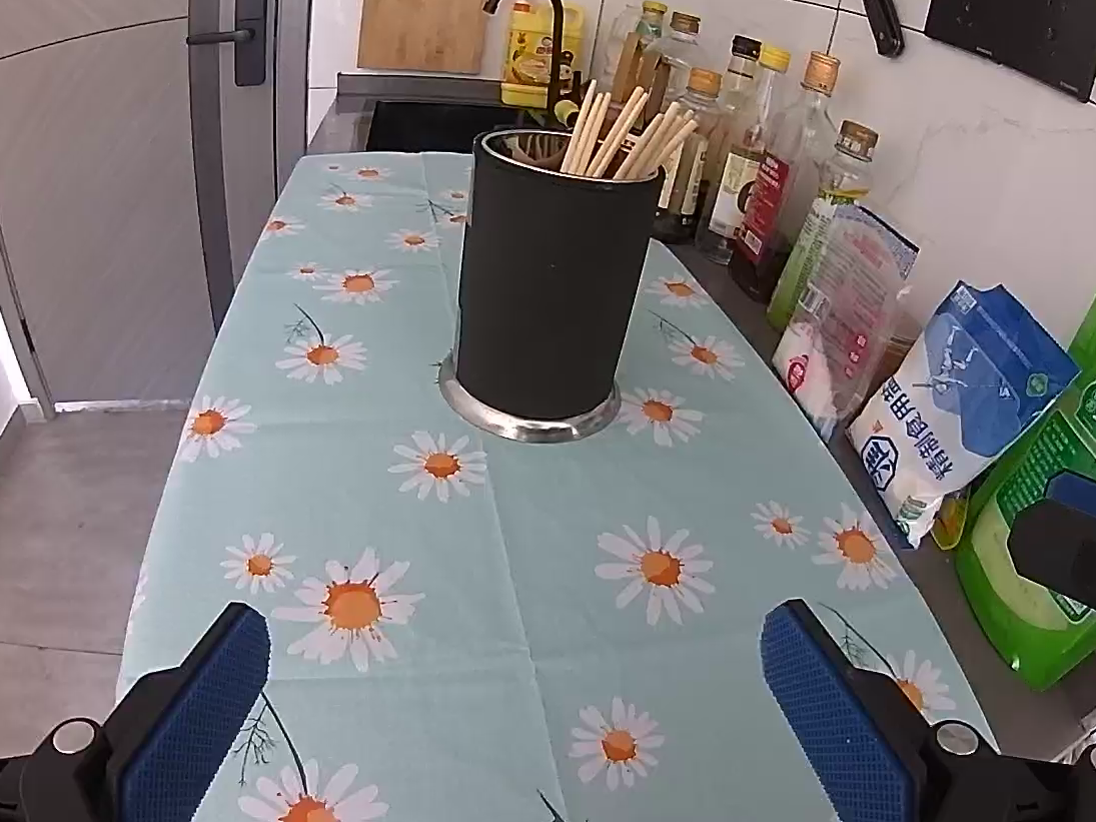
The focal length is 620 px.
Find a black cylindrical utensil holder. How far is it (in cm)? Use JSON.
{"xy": [552, 286], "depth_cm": 31.8}
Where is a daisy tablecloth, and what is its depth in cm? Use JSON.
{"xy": [516, 567], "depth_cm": 30.3}
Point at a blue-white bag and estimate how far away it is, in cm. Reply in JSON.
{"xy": [958, 409], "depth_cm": 32.4}
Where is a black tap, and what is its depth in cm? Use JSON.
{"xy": [558, 34], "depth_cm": 97.9}
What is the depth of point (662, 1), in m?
0.82
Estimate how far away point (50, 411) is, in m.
1.47
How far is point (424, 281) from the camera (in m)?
0.51
